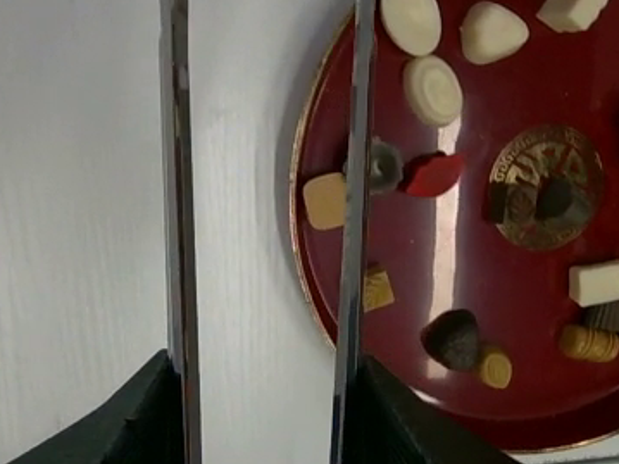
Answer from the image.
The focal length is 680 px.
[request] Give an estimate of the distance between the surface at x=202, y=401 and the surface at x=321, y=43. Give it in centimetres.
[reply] 20.0
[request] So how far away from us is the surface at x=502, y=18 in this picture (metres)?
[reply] 0.347
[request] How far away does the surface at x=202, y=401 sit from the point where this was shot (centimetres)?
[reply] 36.8
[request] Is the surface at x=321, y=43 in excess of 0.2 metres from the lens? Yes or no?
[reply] yes
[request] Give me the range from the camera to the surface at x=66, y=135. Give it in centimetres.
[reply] 33.0
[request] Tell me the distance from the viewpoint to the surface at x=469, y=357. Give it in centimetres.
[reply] 37.7
